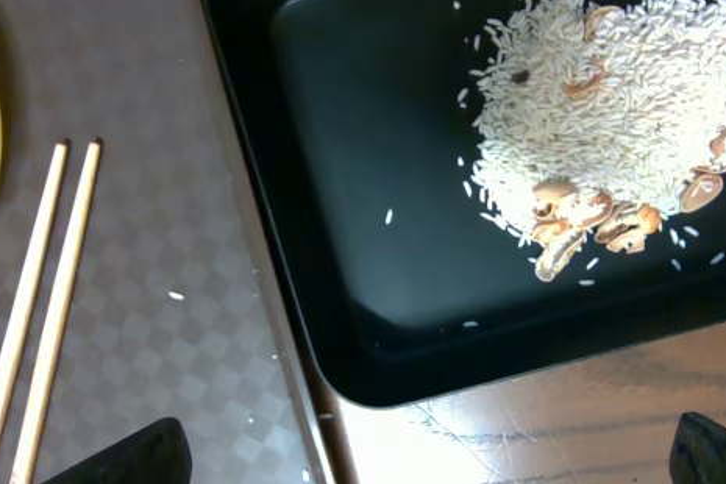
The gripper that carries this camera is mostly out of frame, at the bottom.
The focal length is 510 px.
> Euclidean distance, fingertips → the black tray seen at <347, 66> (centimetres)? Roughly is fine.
18
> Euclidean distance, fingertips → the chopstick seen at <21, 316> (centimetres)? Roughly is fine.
25
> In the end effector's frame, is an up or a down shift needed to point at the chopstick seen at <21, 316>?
down
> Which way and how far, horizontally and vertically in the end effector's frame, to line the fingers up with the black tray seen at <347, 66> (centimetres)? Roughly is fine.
left by 3, then up by 6
